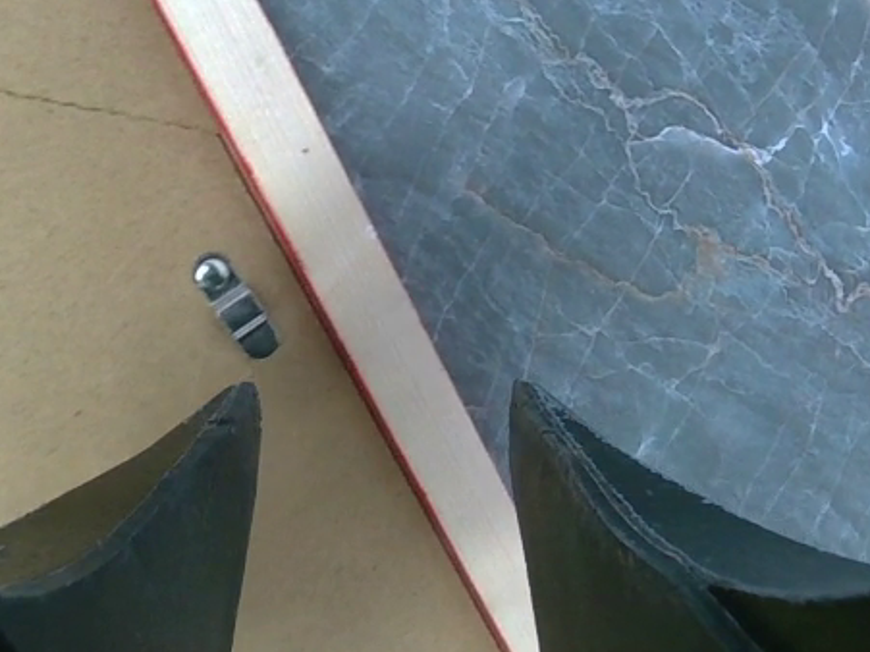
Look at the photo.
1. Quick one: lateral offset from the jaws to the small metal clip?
1.1 inches left, roughly.
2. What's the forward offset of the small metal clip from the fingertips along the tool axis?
The small metal clip is 0.8 inches ahead.
